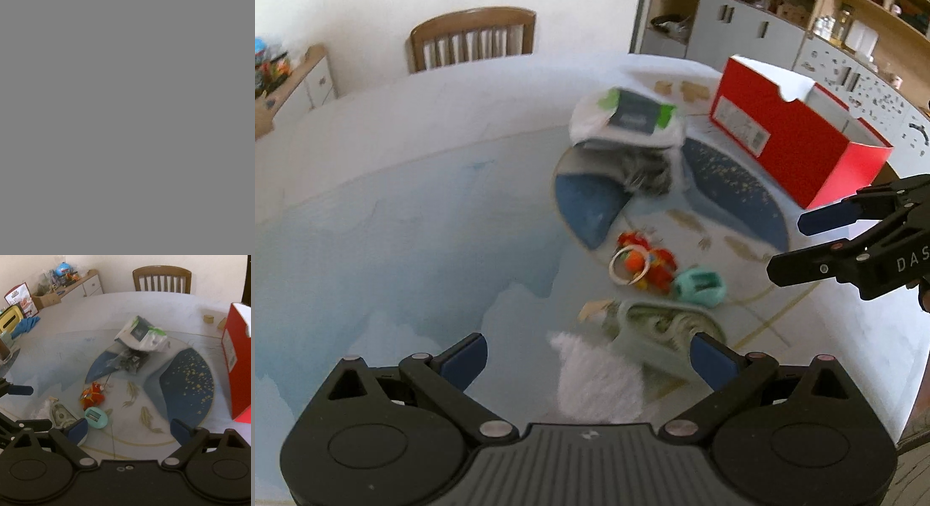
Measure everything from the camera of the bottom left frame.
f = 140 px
camera depth of the open red box near 248,368 (centimeters):
15.1
the open red box near 248,368 → the white wipes packet near 142,335 length (centimeters):
19.2
the teal case near 96,417 vs the chair near 162,270 nearer:
teal case
point-to-point distance the spot at pixel 221,302–the spot at pixel 87,305 (centimeters):
54.7
viewer distance to the dark crinkled bag near 131,361 (centimeters):
24.8
